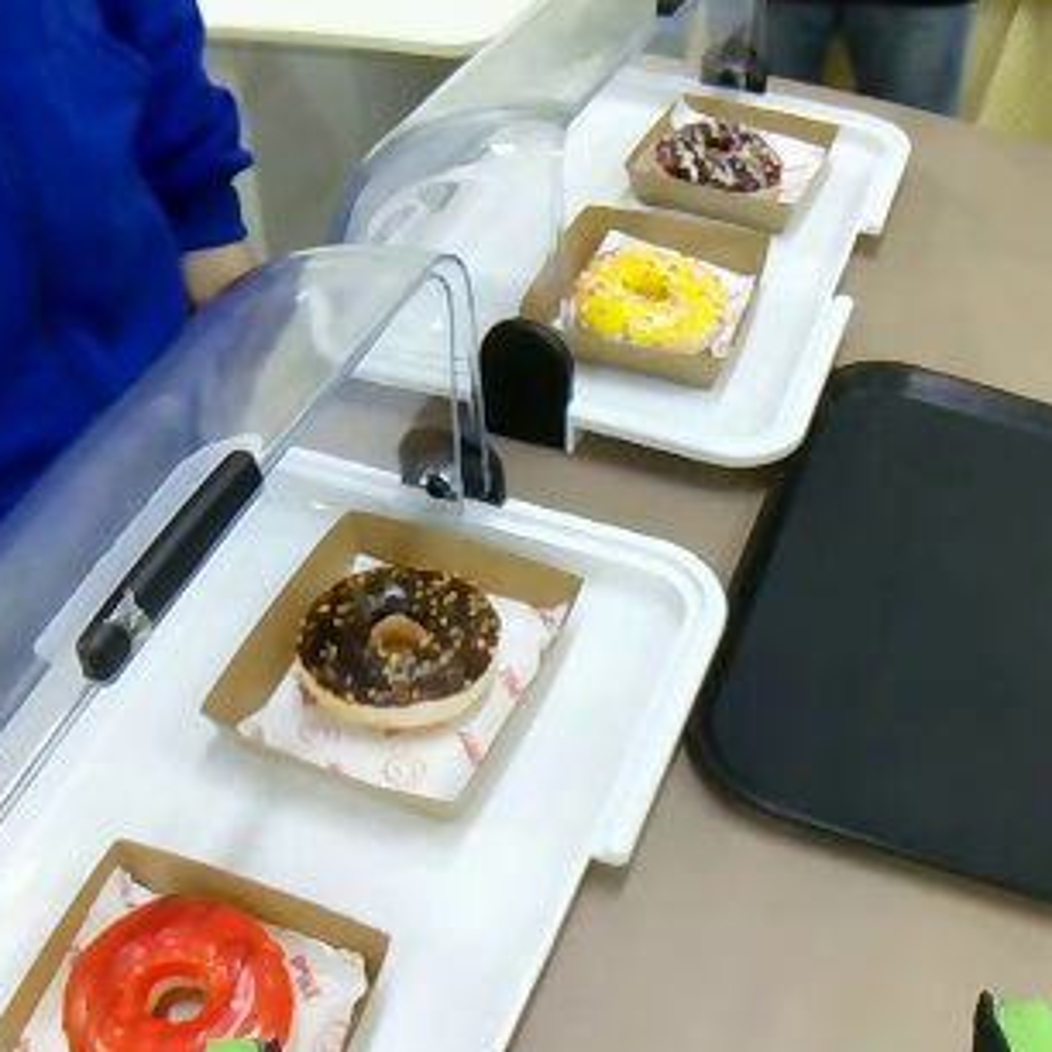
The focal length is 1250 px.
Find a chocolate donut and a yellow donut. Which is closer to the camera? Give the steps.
Chocolate donut: pixel (403, 637), depth ≈ 57.4 cm
Yellow donut: pixel (641, 293), depth ≈ 73.9 cm
Depths: 57.4 < 73.9
Closer: chocolate donut
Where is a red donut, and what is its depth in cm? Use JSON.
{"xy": [197, 947], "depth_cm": 46.3}
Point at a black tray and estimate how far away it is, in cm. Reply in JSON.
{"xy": [974, 654], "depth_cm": 60.3}
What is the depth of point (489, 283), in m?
0.678
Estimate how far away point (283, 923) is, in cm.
48.6
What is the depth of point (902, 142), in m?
0.894
